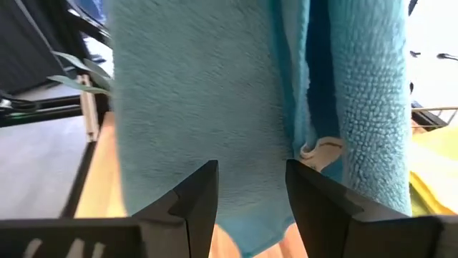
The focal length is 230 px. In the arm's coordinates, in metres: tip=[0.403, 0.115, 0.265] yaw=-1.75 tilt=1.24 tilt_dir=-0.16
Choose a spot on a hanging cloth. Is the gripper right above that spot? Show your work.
Hanging cloth: at (208, 94)
Spot straight below the gripper: (254, 206)
Offset right in the picture ~ -0.021 m
Offset up in the picture ~ 0.031 m
Picture right, in the arm's axes = (cos(yaw), sin(yaw)) = (cos(-1.75), sin(-1.75)) = (-0.178, -0.984)
Picture up, in the arm's axes = (-sin(yaw), cos(yaw)) = (0.984, -0.178)
Move = offset right * picture right + offset up * picture up = -0.021 * (-0.178, -0.984) + 0.031 * (0.984, -0.178) = (0.034, 0.015) m
Target = tip + move = (0.403, 0.115) + (0.034, 0.015) = (0.437, 0.130) m
Length of the move = sqrt(0.034**2 + 0.015**2) = 0.037 m
Lined up (within 0.02 m)? 0.037 >= 0.02, so no
